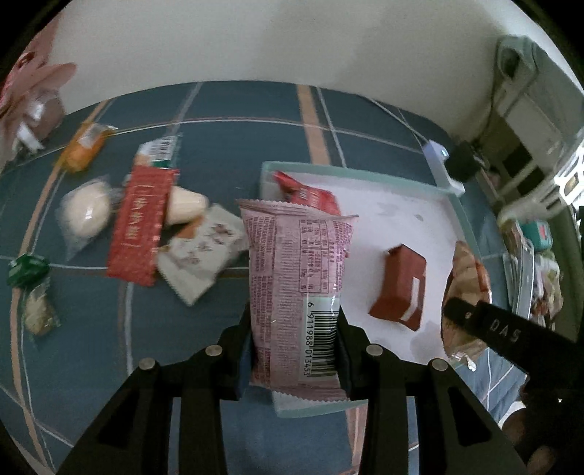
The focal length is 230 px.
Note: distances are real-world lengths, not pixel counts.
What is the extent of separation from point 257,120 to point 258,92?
98 mm

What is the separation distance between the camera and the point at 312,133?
29.8cm

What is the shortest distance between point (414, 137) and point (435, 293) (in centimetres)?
32.9

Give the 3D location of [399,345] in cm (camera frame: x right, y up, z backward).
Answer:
(11.1, -9.6, -19.6)

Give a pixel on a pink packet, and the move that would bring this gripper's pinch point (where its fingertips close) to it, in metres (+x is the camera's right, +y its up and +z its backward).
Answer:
(292, 289), offset (0.001, 0.020, 0.042)

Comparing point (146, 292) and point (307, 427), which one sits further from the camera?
point (146, 292)

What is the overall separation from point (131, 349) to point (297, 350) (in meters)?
0.166

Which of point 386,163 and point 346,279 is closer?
point 346,279

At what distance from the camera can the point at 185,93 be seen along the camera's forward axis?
11.85 inches

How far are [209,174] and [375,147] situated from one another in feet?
0.837

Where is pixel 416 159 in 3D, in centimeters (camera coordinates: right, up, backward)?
(22.5, 16.4, -33.4)

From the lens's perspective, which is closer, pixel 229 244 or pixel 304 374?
pixel 304 374

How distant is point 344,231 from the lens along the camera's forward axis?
0.097 metres

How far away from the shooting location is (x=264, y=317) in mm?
88

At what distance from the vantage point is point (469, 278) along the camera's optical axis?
13.4cm

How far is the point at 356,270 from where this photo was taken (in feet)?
0.719

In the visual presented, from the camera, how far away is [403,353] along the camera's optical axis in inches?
7.60

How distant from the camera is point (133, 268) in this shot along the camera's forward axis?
170 mm
